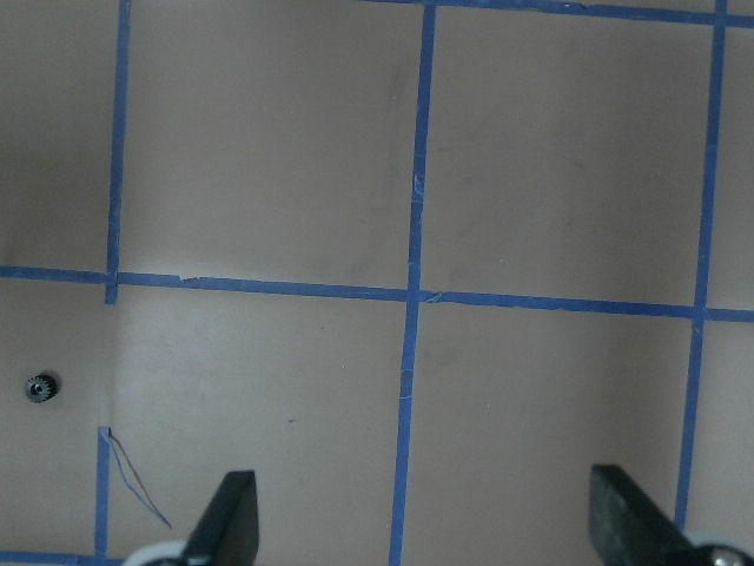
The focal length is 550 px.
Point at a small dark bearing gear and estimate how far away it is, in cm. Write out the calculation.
Position in the image: (40, 389)
Opposite edges: (26, 395), (55, 381)
Size in pixels = √((55 − 26)² + (395 − 381)²) = 32 px
Real size ≈ 2.6 cm
Distance from the camera = focal length × real size / size in pixels = 550 × 2.6 / 32 = 44.7 cm
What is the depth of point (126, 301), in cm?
44.7
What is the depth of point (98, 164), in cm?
44.1
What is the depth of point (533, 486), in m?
0.457
